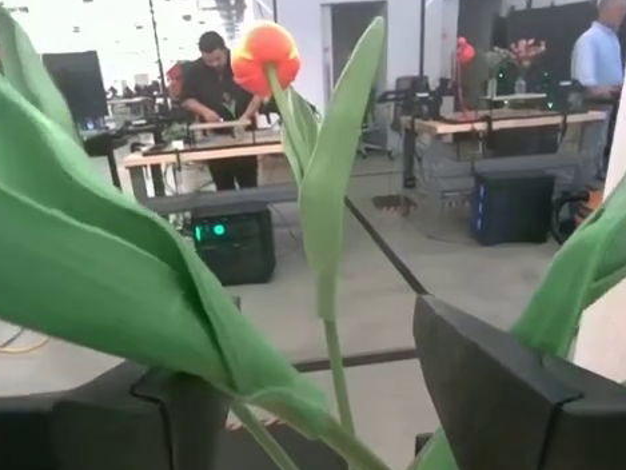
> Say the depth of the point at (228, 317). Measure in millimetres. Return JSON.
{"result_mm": 82}
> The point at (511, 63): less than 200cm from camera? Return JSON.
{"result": false}
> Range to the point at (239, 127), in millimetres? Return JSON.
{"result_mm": 2925}
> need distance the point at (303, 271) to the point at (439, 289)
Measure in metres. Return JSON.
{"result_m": 0.872}
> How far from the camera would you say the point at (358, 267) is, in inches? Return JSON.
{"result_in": 115.2}
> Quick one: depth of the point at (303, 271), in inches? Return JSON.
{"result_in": 114.7}
